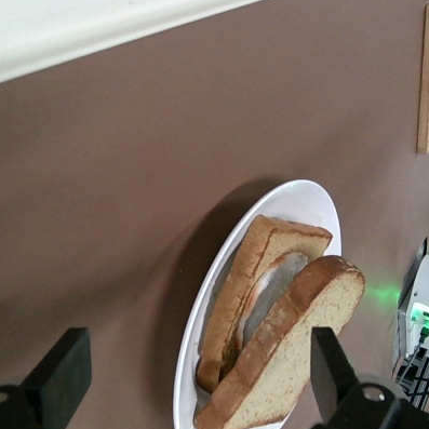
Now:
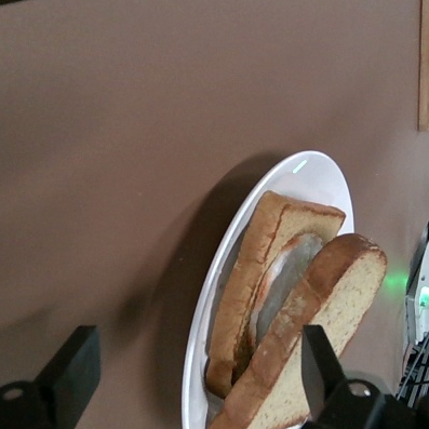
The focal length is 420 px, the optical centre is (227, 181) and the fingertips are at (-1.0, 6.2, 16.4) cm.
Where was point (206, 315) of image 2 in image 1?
[199, 320]
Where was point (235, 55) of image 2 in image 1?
[238, 93]
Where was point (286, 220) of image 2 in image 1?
[274, 241]
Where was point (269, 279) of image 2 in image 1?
[256, 291]
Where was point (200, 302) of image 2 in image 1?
[194, 308]
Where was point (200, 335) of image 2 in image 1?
[193, 337]
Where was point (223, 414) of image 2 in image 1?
[209, 406]
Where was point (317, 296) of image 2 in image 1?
[296, 310]
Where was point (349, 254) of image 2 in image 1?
[327, 274]
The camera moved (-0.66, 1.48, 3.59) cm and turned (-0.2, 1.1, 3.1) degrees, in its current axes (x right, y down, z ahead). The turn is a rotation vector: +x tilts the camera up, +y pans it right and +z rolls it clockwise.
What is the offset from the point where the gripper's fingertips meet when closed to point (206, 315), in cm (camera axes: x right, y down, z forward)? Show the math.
In image 1: (199, 320)
Lens distortion: small
Corrected for the turn = (199, 320) rotated by (0.2, -1.1, -3.1) degrees = (198, 320)
Shift in x = 198 − 206 = -8 px, too small to triangulate
Estimated depth ≈ 22.0 cm
Right of the camera = (x − centre x) × depth / focal length = (206 − 227) × 22.0 / 420 = -1.1 cm
Down from the camera = (y − centre y) × depth / focal length = (315 − 181) × 22.0 / 420 = 7.0 cm
From the fingertips = (right, down, depth) − fingertips = (-1.1, 7.0, 22.0) − (-1.0, 6.2, 16.4) = (-0.1, 0.8, 5.6) cm
Would closing now pinch that exact spot? no
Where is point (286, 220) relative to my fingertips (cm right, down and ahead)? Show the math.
In image 1: (274, 241)
Lens distortion: small
Corrected for the turn = (274, 241) rotated by (0.2, -1.1, -3.1) degrees = (269, 237)
Shift in x = 269 − 286 = -17 px
Pixels from centre = 269 − 227 = 42 px
Depth = (focal length × move right − pixels from centre × move ahead) / shift = (420 × (-0.66) − 42 × 3.59) / (-17) = (-277.2 − 150.78) / (-17) = -427.98 / (-17) = 25.2 cm
Right of the camera = (x − centre x) × depth / focal length = (286 − 227) × 25.2 / 420 = 3.5 cm
Down from the camera = (y − centre y) × depth / focal length = (220 − 181) × 25.2 / 420 = 2.3 cm
From the fingertips = (right, down, depth) − fingertips = (3.5, 2.3, 25.2) − (-1.0, 6.2, 16.4) = (4.5, -3.9, 8.8) cm
Would closing now pinch that exact spot? no
